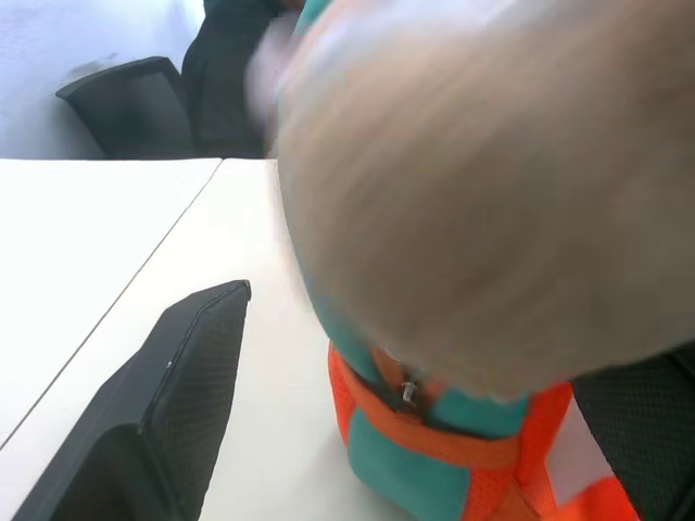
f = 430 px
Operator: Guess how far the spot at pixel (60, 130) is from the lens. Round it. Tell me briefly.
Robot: 0.82 m, roughly.
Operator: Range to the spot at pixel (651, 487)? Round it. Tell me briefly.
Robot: 0.07 m, roughly.
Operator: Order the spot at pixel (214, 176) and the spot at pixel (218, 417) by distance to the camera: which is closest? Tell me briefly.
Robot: The spot at pixel (218, 417), I think.
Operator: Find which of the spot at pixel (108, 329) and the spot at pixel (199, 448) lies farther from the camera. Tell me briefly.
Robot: The spot at pixel (108, 329) is the farther one.
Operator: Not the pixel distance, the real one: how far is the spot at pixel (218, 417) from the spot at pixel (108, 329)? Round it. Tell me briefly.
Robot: ~0.32 m
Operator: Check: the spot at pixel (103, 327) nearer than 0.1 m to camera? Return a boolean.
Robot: False
